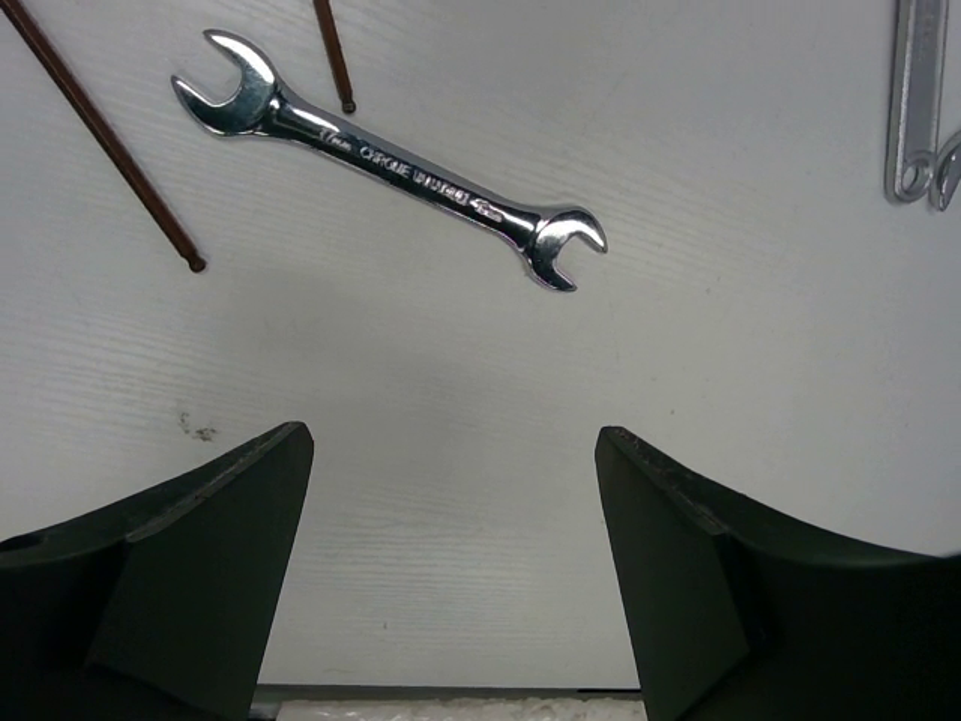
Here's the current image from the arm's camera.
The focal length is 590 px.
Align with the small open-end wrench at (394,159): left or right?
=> Left
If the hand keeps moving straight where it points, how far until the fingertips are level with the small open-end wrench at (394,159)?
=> 13 cm
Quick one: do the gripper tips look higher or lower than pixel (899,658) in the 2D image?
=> Higher
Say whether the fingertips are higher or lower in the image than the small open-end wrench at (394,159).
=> Lower
